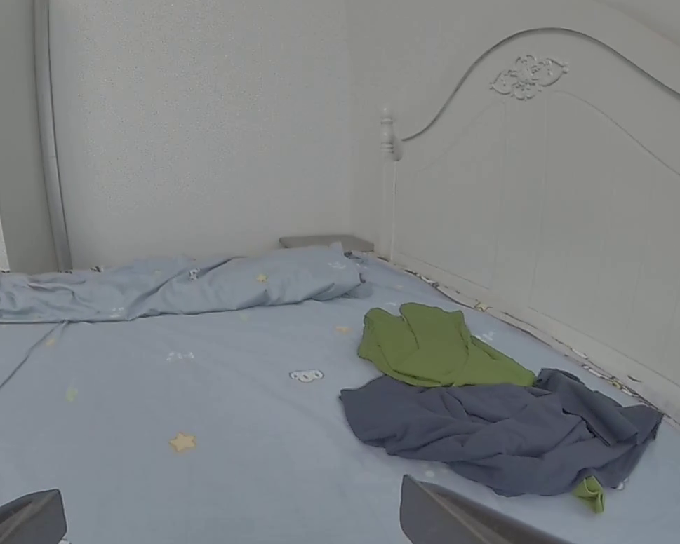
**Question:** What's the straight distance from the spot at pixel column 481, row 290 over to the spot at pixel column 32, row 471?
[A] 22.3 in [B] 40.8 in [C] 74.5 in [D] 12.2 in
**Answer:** [B] 40.8 in

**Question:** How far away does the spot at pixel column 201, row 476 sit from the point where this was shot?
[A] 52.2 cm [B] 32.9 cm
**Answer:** [B] 32.9 cm

